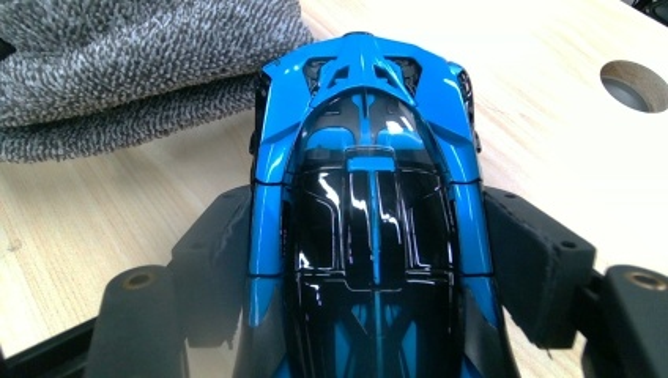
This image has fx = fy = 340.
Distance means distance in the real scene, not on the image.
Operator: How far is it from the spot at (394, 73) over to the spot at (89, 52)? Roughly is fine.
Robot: Around 4 in, point to point.
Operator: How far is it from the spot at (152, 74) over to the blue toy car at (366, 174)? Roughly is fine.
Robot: Around 4 in, point to point.
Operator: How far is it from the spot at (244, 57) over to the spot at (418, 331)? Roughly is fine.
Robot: Around 4 in, point to point.
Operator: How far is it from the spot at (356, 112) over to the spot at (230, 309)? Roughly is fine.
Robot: Around 2 in, point to point.
